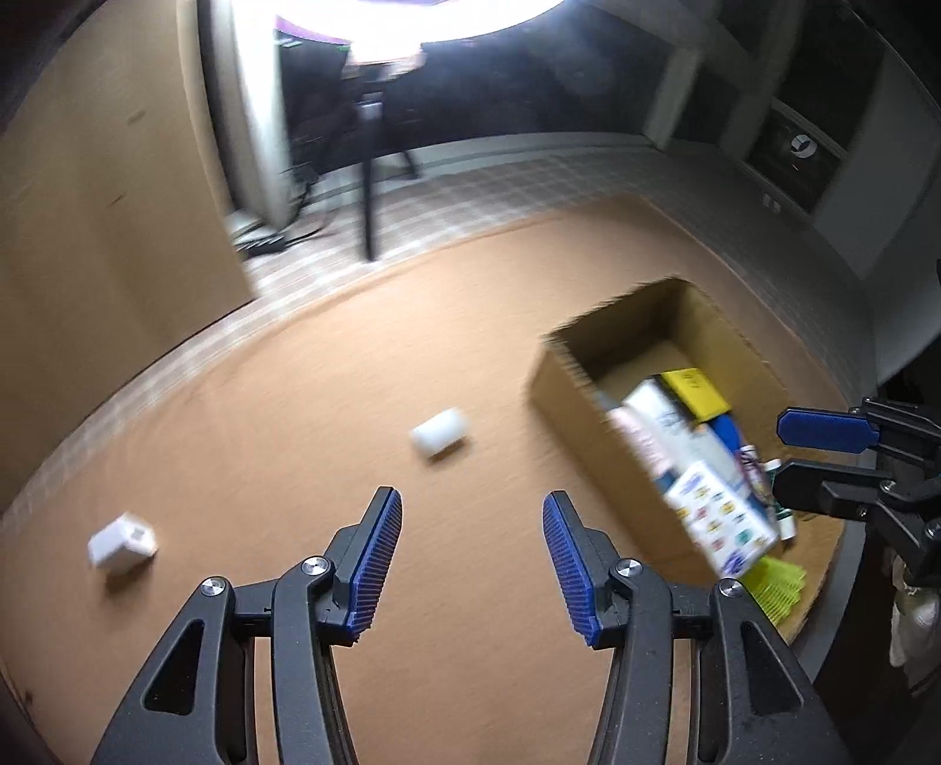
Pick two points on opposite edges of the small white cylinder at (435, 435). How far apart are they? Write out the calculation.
Real span ≈ 3.6 cm
Opposite edges: (416, 447), (464, 418)
Span in the image = √((464 − 416)² + (447 − 418)²) = 56 px
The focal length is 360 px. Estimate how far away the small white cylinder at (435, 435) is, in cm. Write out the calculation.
Depth = focal length × real span / span in the image = 360 × 3.6 / 56 = 23.1 cm
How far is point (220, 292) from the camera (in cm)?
25.4
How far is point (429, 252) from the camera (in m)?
0.328
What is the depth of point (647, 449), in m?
0.209
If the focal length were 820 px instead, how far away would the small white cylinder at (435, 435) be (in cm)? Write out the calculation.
Depth = focal length × real span / span in the image = 820 × 3.6 / 56 = 52.7 cm
